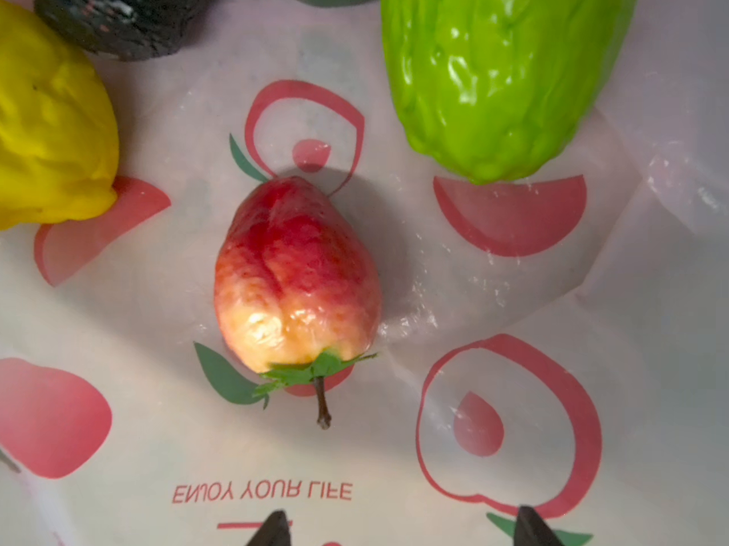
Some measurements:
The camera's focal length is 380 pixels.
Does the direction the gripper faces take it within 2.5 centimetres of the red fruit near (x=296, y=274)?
No

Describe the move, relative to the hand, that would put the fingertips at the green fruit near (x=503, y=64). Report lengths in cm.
right: 2.7, up: 9.5, forward: 4.7

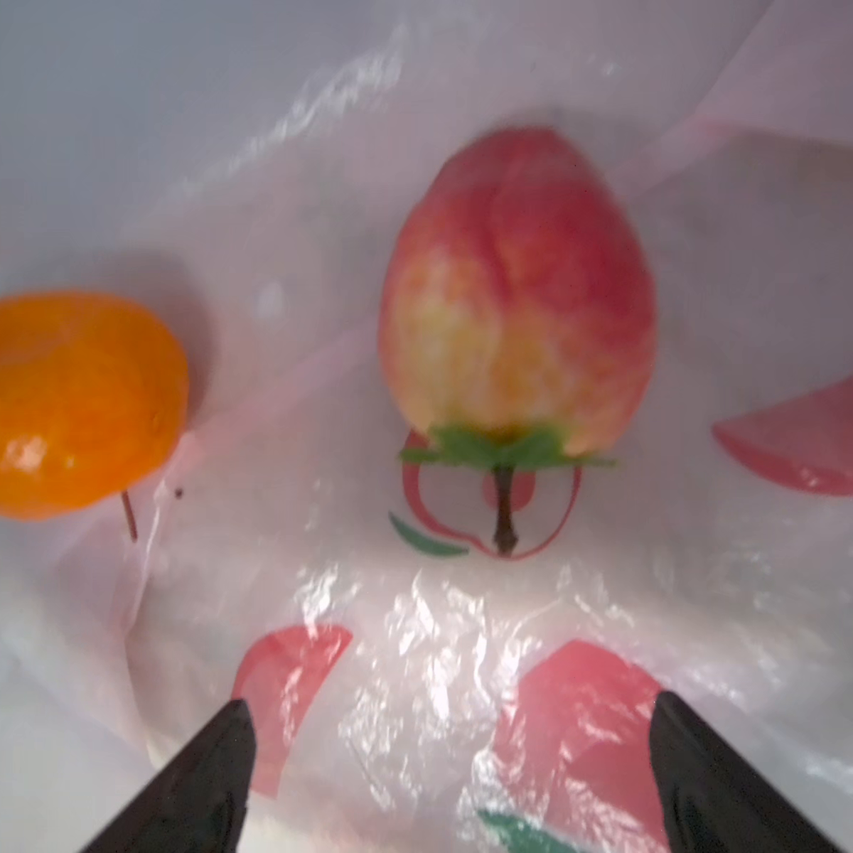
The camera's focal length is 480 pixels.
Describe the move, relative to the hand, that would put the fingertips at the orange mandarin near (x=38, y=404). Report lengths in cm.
left: 9.6, up: 4.4, forward: 4.2

